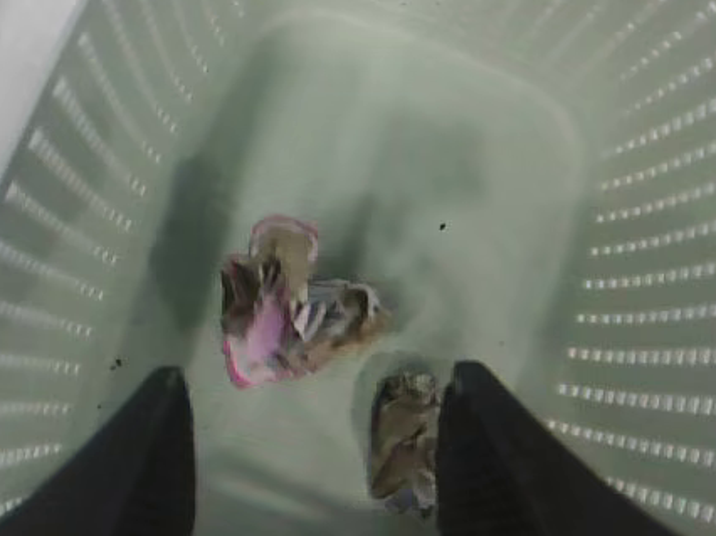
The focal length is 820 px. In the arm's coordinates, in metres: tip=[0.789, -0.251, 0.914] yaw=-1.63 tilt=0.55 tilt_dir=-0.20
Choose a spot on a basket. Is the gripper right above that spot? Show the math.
Basket: at (531, 88)
Where the gripper would land: (273, 354)
Gap right in the picture: about 0.083 m
Gap up in the picture: about 0.082 m
Picture right, in the arm's axes = (cos(yaw), sin(yaw)) = (cos(-1.63), sin(-1.63)) = (-0.059, -0.998)
Picture up, in the arm's axes = (-sin(yaw), cos(yaw)) = (0.998, -0.059)
Move = gap right * picture right + gap up * picture up = 0.083 * (-0.059, -0.998) + 0.082 * (0.998, -0.059) = (0.077, -0.088) m
Target = tip + move = (0.789, -0.251) + (0.077, -0.088) = (0.866, -0.339) m
Length of the move = sqrt(0.077^2 + (-0.088)^2) = 0.117 m
Lined up (within 0.02 m)? 0.117 >= 0.02, so no
